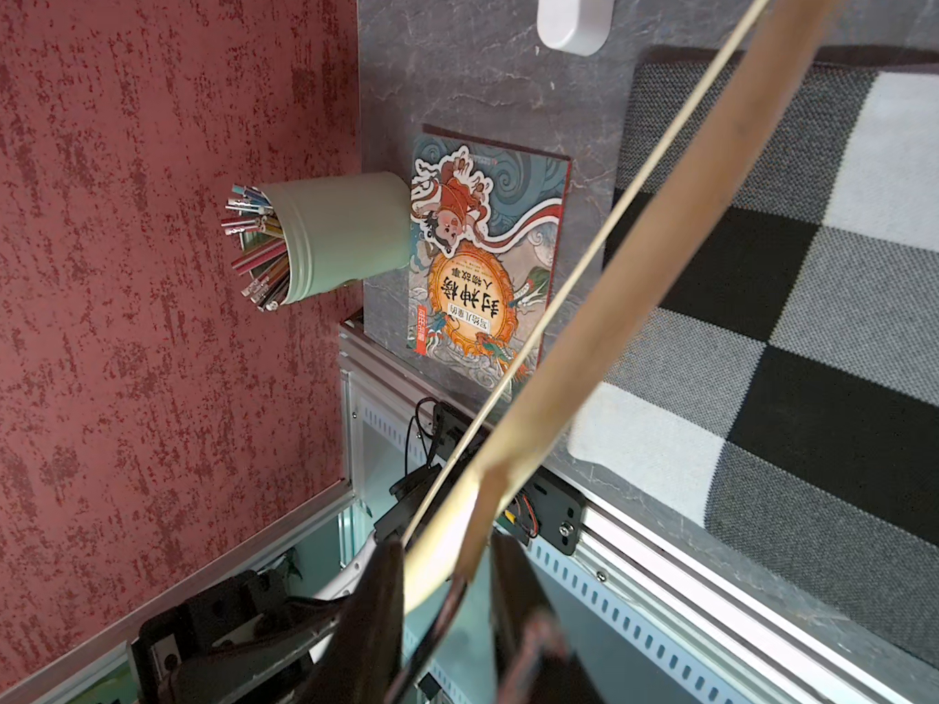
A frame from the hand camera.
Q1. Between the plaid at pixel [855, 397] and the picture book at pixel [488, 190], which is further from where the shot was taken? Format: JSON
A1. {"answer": "picture book"}

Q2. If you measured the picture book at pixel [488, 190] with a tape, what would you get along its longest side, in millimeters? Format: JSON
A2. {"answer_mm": 226}

